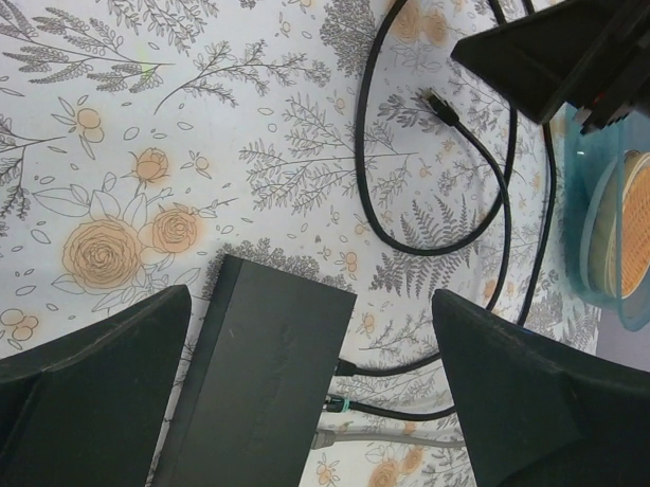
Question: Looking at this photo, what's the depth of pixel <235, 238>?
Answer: 0.27 m

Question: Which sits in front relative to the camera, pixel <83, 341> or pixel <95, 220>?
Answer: Pixel <83, 341>

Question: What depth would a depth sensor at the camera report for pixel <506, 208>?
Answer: 0.45 m

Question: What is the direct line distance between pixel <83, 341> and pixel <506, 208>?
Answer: 0.44 m

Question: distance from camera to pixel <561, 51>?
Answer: 0.23 m

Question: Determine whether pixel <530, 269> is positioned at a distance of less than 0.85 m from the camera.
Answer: Yes

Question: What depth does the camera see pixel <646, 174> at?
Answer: 0.55 m

